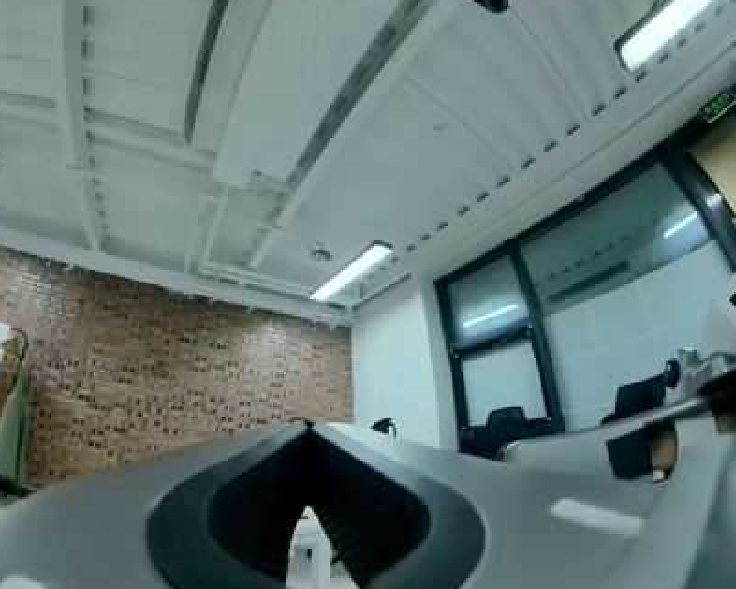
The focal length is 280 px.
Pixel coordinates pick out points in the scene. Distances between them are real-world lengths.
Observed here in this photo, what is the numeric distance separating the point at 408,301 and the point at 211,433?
99.14 inches

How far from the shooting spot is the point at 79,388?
5.284 feet

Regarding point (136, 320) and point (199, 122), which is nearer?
point (199, 122)

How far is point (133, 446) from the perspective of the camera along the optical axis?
5.786 feet

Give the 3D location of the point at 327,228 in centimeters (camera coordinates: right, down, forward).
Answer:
(-38.0, -64.8, 263.8)

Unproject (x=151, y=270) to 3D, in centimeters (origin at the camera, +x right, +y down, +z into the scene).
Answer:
(-235.8, -26.9, 244.7)

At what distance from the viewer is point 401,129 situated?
1.782 metres

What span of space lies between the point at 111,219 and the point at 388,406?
363.1 centimetres

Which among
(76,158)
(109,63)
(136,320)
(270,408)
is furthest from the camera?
(270,408)

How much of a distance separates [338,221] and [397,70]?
1.451m

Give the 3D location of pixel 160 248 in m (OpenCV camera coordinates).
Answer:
(-2.327, -0.537, 2.556)

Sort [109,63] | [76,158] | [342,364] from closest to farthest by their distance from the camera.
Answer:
[109,63]
[76,158]
[342,364]

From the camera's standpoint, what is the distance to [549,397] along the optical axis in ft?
6.856

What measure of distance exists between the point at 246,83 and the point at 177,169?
3.626ft

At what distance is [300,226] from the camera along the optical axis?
8.444 feet

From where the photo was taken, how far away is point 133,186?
5.336 ft

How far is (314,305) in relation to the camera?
366.4cm

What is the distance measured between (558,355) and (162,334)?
145.81 inches

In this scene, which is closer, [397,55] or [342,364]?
[397,55]

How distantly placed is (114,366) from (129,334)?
352 mm

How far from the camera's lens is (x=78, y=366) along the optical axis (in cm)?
166.0

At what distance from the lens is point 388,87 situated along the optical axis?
54.85 inches

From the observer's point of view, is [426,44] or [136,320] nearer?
[426,44]
